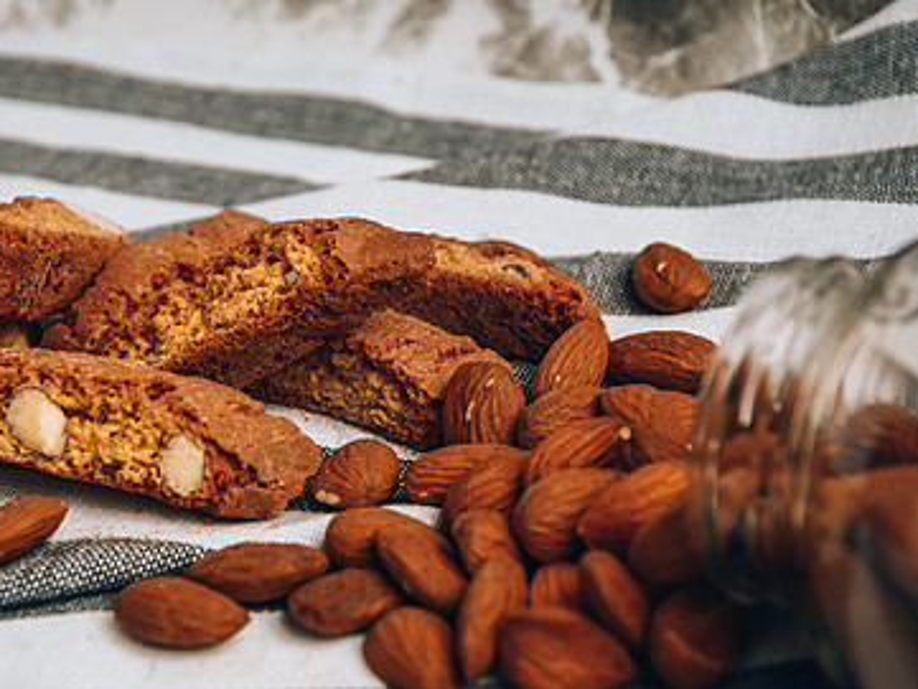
Input: What is the Euclidean distance between the baked cookie with nuts at pixel (242, 293) and the biscotti cookie at pixel (128, 430) (centimeters)? Roughly is fine. Use a full sentence.
Output: The distance of the baked cookie with nuts at pixel (242, 293) from the biscotti cookie at pixel (128, 430) is about 4 centimeters.
Input: Range to the single almond on fabric at pixel (258, 570) (centimeters)? Roughly is fine. Use a full sentence.
Output: Relative to the camera, the single almond on fabric at pixel (258, 570) sits at a depth of 27 centimeters.
Input: Can you estimate how long the baked cookie with nuts at pixel (242, 293) is (centimeters)? Roughly is fine. Use a full sentence.
Output: The longest visible dimension of the baked cookie with nuts at pixel (242, 293) is 7 centimeters.
Input: How much does the single almond on fabric at pixel (258, 570) measure along its longest side (centimeters)? Roughly is fine. Use a full sentence.
Output: The overall length of the single almond on fabric at pixel (258, 570) works out to 2 centimeters.
